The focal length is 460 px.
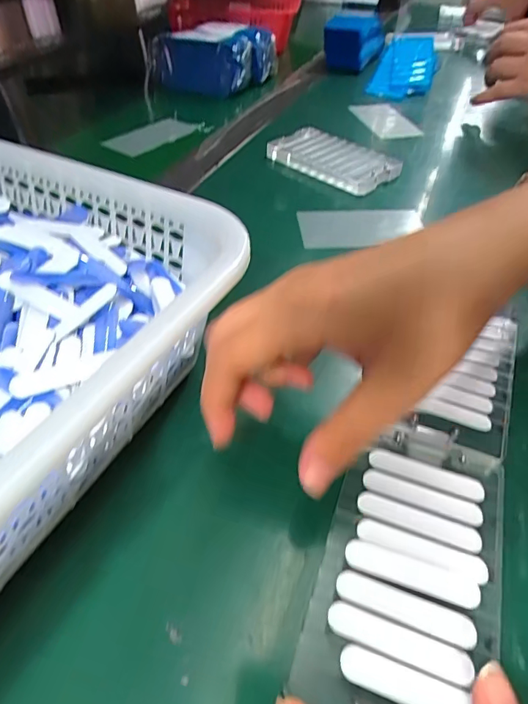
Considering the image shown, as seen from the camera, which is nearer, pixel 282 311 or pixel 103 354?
pixel 282 311

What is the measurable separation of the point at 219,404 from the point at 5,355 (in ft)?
0.372

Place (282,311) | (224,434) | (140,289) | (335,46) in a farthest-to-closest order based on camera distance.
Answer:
(335,46) > (140,289) > (224,434) > (282,311)

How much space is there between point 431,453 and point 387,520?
4.6 centimetres

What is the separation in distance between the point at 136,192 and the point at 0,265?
0.265 feet

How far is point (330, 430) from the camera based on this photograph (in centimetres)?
18.5

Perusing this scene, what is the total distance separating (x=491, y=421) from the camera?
237 millimetres

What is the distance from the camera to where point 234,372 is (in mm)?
182

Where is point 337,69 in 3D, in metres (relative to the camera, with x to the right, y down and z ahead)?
(0.104, -0.403, 0.660)

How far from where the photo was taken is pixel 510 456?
0.764 ft

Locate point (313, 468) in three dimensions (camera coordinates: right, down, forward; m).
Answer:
(0.020, 0.047, 0.188)

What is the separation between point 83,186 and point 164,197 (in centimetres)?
5.3

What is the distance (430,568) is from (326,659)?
54 mm

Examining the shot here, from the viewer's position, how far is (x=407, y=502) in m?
0.204

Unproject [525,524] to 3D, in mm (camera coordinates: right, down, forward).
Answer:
(118, 78, 208)

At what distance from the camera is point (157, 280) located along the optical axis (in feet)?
0.838

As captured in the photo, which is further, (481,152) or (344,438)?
(481,152)

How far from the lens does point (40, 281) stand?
0.781 ft

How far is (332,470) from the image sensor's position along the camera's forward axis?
18.6cm

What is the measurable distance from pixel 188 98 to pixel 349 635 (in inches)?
25.71

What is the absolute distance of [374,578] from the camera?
182mm

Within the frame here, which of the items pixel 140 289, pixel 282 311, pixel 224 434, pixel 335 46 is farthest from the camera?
pixel 335 46

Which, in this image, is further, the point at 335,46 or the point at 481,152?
the point at 335,46
